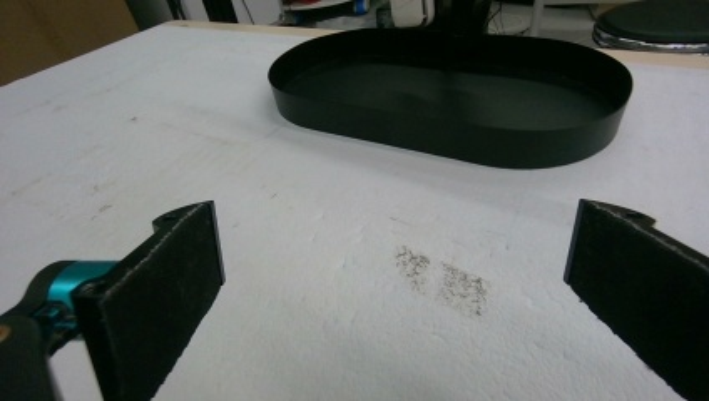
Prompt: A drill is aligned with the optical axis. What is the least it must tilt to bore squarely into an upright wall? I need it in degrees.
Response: 41°

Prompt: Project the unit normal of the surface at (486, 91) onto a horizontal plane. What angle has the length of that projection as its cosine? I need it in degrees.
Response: 88°

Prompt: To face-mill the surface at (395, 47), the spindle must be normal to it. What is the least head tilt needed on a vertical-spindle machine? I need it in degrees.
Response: 85°

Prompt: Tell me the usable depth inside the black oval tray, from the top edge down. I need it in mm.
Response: 27 mm

